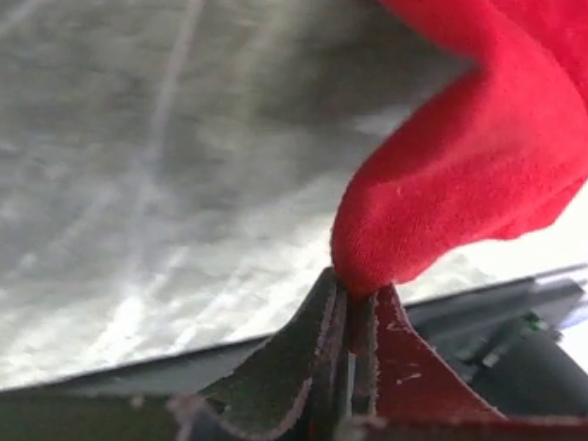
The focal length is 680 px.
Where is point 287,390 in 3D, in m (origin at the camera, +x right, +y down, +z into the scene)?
(-0.001, 0.021, 0.083)

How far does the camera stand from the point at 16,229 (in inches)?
5.16

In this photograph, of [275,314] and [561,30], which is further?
[275,314]

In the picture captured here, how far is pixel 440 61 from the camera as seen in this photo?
0.566ft

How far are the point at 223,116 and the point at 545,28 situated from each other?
0.087m

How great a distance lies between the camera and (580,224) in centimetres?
35.3

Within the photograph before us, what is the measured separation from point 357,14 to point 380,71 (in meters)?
0.020

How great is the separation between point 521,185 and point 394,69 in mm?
43

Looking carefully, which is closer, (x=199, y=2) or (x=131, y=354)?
(x=199, y=2)

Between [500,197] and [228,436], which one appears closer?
[228,436]

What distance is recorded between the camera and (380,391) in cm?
8.1

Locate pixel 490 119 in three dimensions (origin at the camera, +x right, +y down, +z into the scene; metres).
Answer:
(0.038, -0.020, 0.127)

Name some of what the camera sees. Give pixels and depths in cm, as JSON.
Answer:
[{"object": "cloth", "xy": [528, 9], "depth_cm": 16.1}]

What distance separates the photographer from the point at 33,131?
119 mm

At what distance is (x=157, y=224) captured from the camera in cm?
15.3

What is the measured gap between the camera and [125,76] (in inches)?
4.78

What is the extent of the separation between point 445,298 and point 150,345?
15.6 centimetres

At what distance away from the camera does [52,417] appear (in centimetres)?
3.6
